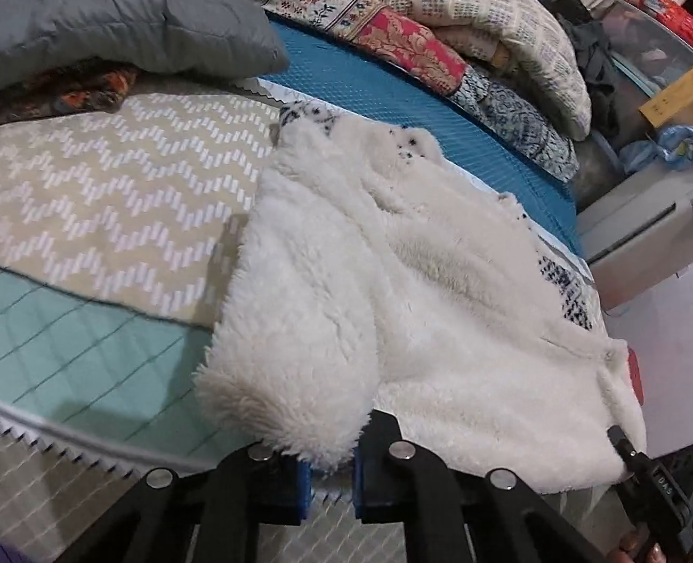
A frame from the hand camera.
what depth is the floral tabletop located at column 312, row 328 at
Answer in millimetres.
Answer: No floral tabletop in view, so I can't say.
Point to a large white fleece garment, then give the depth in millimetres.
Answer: column 408, row 274, 245 mm
